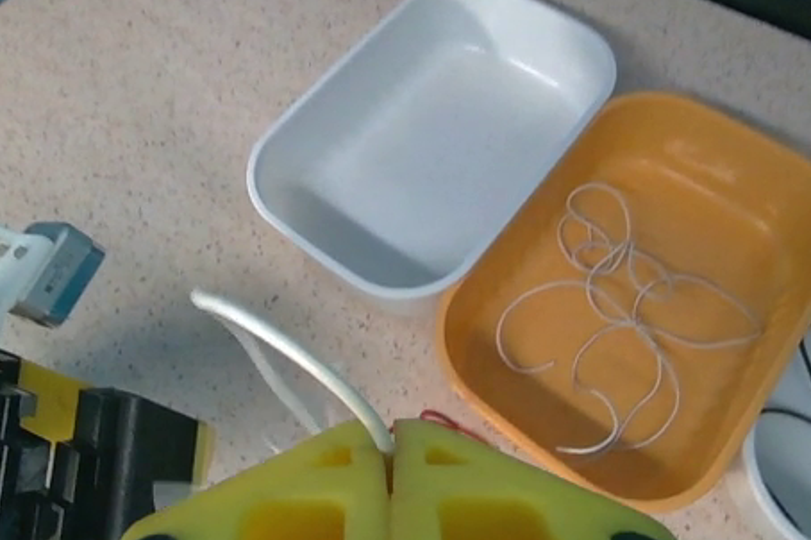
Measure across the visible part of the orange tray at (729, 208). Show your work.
Physical size ≈ 16.2 cm
Opposite edges: (514, 218), (780, 373)
Size in pixels = √((780 - 514)² + (373 - 218)²) = 308 px
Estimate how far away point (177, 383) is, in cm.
44.4
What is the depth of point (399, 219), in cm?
48.8
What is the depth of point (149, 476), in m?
0.28
